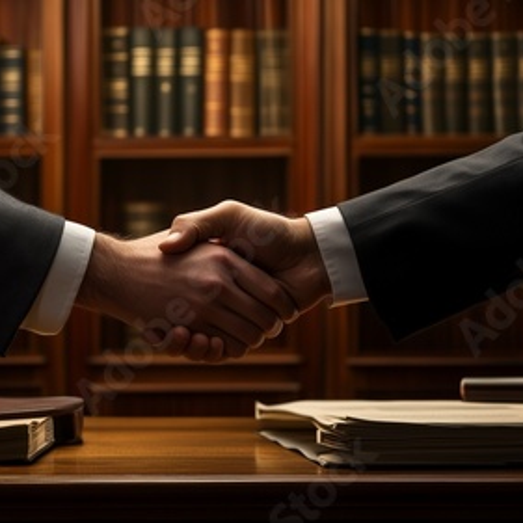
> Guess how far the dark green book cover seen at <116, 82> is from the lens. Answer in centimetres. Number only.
415
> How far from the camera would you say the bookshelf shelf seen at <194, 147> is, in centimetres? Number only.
414
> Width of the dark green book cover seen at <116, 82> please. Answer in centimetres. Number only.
6
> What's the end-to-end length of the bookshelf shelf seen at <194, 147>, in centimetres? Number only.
43
